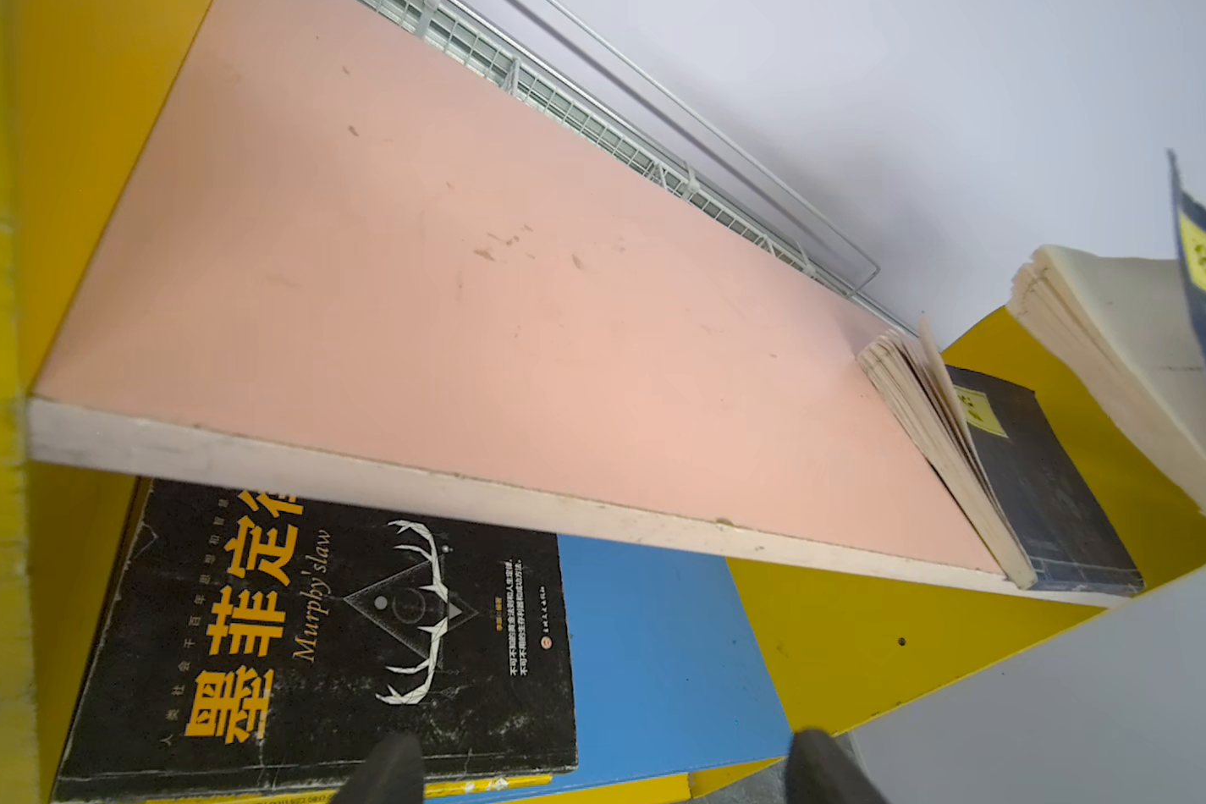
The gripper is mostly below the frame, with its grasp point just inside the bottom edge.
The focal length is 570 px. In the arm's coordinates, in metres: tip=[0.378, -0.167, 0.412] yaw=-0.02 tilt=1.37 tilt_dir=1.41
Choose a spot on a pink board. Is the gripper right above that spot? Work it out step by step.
Pink board: pixel (389, 277)
Where the gripper would land: (589, 773)
Error right in the picture ≈ -0.061 m
Error up in the picture ≈ 0.082 m
Picture right, in the arm's axes = (cos(yaw), sin(yaw)) = (cos(-0.02), sin(-0.02)) = (1.000, -0.020)
Picture up, in the arm's axes = (-sin(yaw), cos(yaw)) = (0.020, 1.000)
Move = error right * picture right + error up * picture up = -0.061 * (1.000, -0.020) + 0.082 * (0.020, 1.000) = (-0.059, 0.083) m
Goal = tip + move = (0.378, -0.167) + (-0.059, 0.083) = (0.319, -0.084) m
Length of the move = sqrt((-0.059)^2 + 0.083^2) = 0.102 m
Lined up (within 0.02 m)? 0.102 >= 0.02, so no
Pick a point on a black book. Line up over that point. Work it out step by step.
Black book: pixel (310, 626)
Where the gripper would land: (589, 773)
Error right in the picture ≈ -0.034 m
Error up in the picture ≈ 0.107 m
Picture right, in the arm's axes = (cos(yaw), sin(yaw)) = (cos(-0.02), sin(-0.02)) = (1.000, -0.020)
Picture up, in the arm's axes = (-sin(yaw), cos(yaw)) = (0.020, 1.000)
Move = error right * picture right + error up * picture up = -0.034 * (1.000, -0.020) + 0.107 * (0.020, 1.000) = (-0.032, 0.108) m
Goal = tip + move = (0.378, -0.167) + (-0.032, 0.108) = (0.346, -0.059) m
Length of the move = sqrt((-0.032)^2 + 0.108^2) = 0.113 m
Lined up before the move (within 0.02 m)? 0.113 >= 0.02, so no
